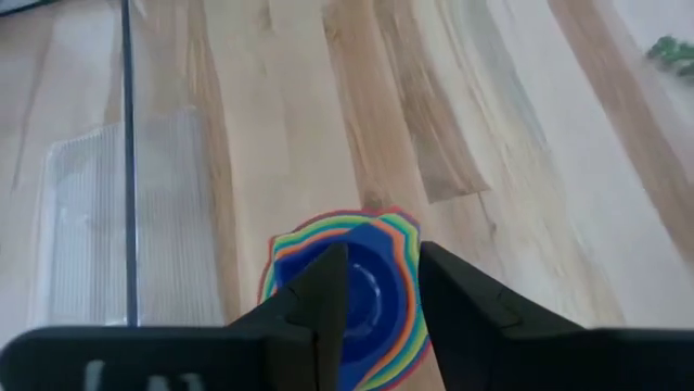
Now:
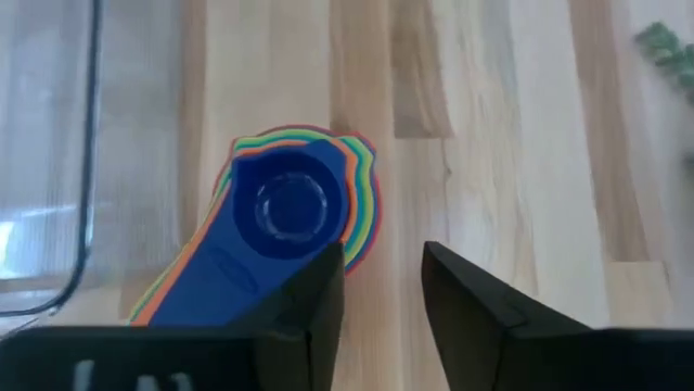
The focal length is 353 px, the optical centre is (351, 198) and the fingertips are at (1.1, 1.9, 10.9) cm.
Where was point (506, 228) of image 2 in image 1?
[575, 276]
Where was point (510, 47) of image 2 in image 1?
[522, 92]
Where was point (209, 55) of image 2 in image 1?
[233, 160]
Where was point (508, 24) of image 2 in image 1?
[513, 71]
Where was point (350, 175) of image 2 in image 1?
[400, 254]
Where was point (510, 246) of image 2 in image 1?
[584, 293]
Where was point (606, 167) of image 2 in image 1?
[664, 187]
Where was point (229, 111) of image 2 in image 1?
[259, 211]
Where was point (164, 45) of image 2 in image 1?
[189, 155]
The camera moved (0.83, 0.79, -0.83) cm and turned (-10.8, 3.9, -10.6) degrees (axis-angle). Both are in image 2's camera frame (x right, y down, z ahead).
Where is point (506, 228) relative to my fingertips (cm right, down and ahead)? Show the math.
Match in image 1: (575, 276)
Lens distortion: small
Without the rotation = (575, 276) rotated by (10.8, -3.9, 10.6) degrees = (525, 242)
Disparity in x = 525 - 506 = 19 px
Pixels from centre = 525 - 351 = 174 px
Depth = (focal length * move right - pixels from centre * move ahead) / disparity = (353 * 0.83 - 174 * (-0.83)) / 19 = (292.99 - (-144.42)) / 19 = 437.41 / 19 = 23.0 cm
Right of the camera = (x - centre x) * depth / focal length = (506 - 351) * 23.0 / 353 = 10.1 cm
Down from the camera = (y - centre y) * depth / focal length = (228 - 198) * 23.0 / 353 = 2.0 cm
Offset = (right, down, depth) - fingertips = (10.1, 2.0, 23.0) - (1.1, 1.9, 10.9) = (9.0, 0.1, 12.1) cm
Would the fingertips close on that exact spot? no
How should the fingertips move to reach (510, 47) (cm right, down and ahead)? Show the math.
Match in image 1: (522, 92)
Lens distortion: small
Without the rotation = (522, 92) rotated by (10.8, -3.9, 10.6) degrees = (527, 53)
Disparity in x = 527 - 510 = 17 px
Pixels from centre = 527 - 351 = 176 px
Depth = (focal length * move right - pixels from centre * move ahead) / disparity = (353 * 0.83 - 176 * (-0.83)) / 17 = (292.99 - (-146.08)) / 17 = 439.07 / 17 = 25.8 cm
Right of the camera: about 11.7 cm
Down from the camera: about -11.2 cm
Offset = (right, down, depth) - fingertips = (11.7, -11.2, 25.8) - (1.1, 1.9, 10.9) = (10.6, -13.1, 14.9) cm
Would the fingertips close on that exact spot? no
